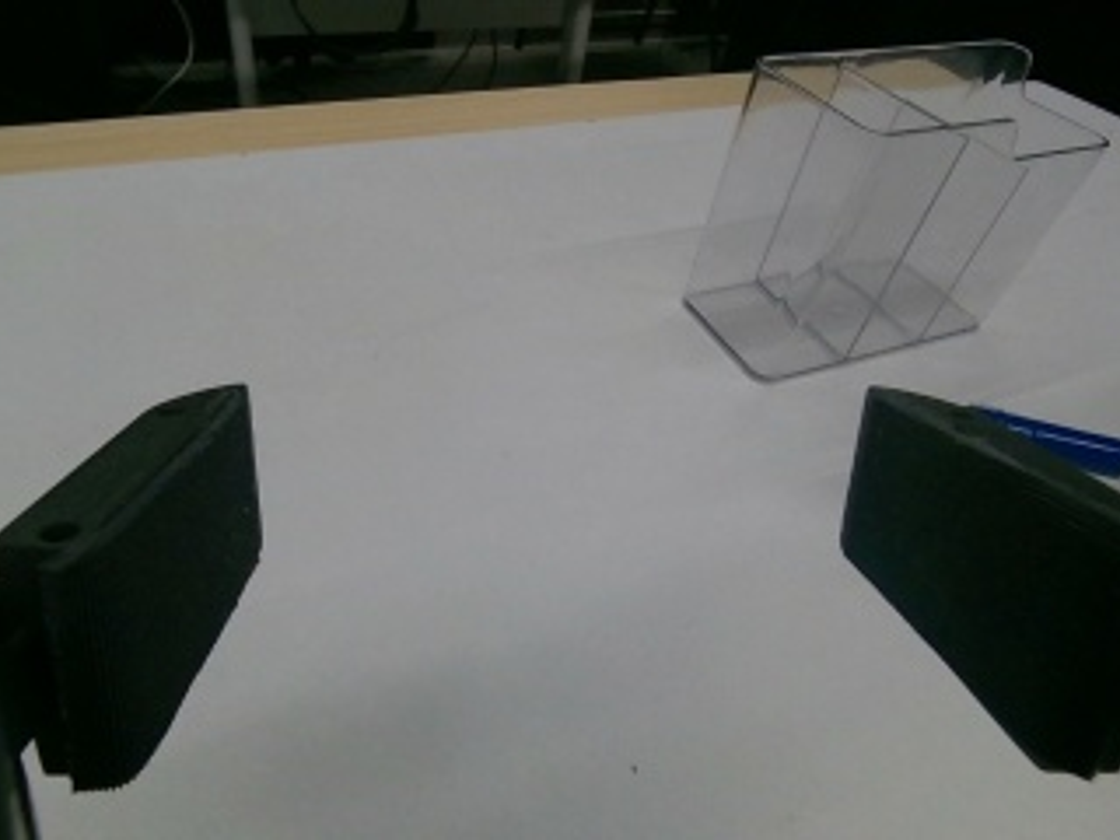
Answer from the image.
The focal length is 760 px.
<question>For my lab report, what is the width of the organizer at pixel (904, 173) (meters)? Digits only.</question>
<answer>0.136</answer>
